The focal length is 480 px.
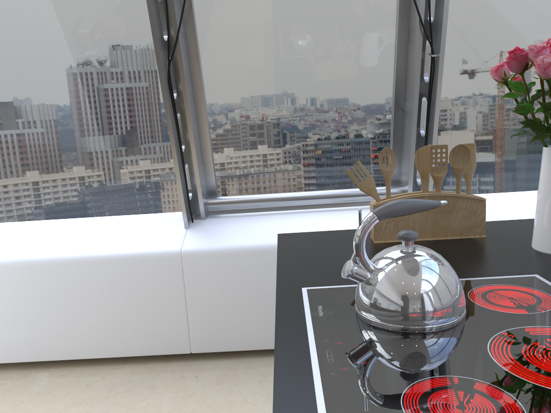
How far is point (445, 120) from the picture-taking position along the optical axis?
2735 millimetres

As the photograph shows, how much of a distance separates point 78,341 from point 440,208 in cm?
205

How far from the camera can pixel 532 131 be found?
54.6 inches

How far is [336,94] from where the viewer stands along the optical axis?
267cm

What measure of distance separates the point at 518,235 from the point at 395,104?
134 cm

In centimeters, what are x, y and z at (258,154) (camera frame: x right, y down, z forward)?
(-10, -31, 282)

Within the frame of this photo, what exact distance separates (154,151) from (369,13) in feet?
4.66

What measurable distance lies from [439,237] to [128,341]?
71.2 inches

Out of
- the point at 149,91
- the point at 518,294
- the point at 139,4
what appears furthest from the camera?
the point at 149,91

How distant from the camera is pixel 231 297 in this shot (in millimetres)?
2531

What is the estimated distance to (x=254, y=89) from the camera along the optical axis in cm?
265

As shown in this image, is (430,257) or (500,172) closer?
(430,257)

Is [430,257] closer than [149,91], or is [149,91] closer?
[430,257]

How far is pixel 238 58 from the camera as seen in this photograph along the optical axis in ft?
8.46

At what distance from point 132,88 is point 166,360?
1521mm

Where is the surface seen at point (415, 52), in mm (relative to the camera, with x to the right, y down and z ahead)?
(700, -773, 2393)

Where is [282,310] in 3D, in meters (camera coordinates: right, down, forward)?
(0.01, 0.22, 1.02)

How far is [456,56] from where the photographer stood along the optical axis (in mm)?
2579

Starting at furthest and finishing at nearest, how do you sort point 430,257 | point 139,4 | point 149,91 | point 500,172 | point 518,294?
point 500,172 > point 149,91 > point 139,4 > point 518,294 > point 430,257

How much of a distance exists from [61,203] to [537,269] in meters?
2.66

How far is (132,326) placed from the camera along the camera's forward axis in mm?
2567

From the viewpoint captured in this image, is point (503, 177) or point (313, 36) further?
point (503, 177)

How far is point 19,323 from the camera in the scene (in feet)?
8.44
